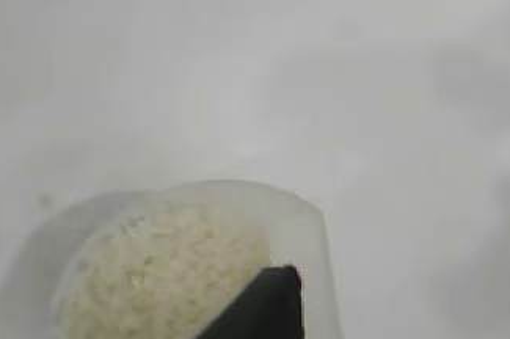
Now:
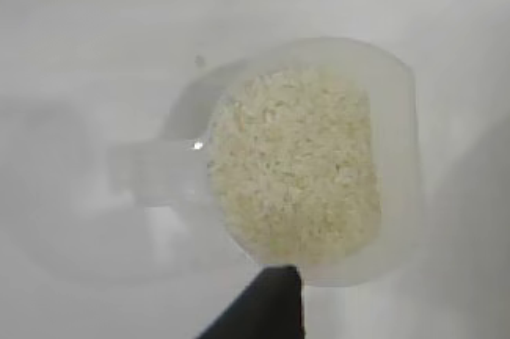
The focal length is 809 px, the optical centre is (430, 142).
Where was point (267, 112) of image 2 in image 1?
[133, 274]
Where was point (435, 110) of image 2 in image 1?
[344, 227]
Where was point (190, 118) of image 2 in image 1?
[36, 275]
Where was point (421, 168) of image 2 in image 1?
[332, 299]
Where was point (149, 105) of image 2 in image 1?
out of view
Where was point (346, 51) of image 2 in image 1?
[231, 168]
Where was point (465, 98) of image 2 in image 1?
[377, 208]
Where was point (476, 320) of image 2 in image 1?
out of view
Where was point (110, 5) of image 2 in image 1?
out of view
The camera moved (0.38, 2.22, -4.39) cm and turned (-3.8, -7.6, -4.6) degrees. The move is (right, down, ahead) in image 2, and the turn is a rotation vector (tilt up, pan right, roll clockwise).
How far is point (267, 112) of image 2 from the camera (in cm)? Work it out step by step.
In image 1: (133, 274)
Lens distortion: small
Without the rotation = (133, 274) rotated by (3.8, 7.6, 4.6) degrees = (244, 197)
Shift in y = 197 - 112 = 85 px
Pixels from centre = 197 - 142 = 55 px
Depth = (focal length * move down - pixels from centre * move ahead) / shift = (809 * 2.22 - 55 * (-4.39)) / 85 = (1795.98 - (-241.45)) / 85 = 2037.43 / 85 = 24.0 cm
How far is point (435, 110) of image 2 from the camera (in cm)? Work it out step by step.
In image 1: (344, 227)
Lens distortion: small
Without the rotation = (344, 227) rotated by (3.8, 7.6, 4.6) degrees = (447, 170)
Shift in y = 170 - 110 = 60 px
Pixels from centre = 170 - 142 = 28 px
Depth = (focal length * move down - pixels from centre * move ahead) / shift = (809 * 2.22 - 28 * (-4.39)) / 60 = (1795.98 - (-122.92)) / 60 = 1918.9 / 60 = 32.0 cm
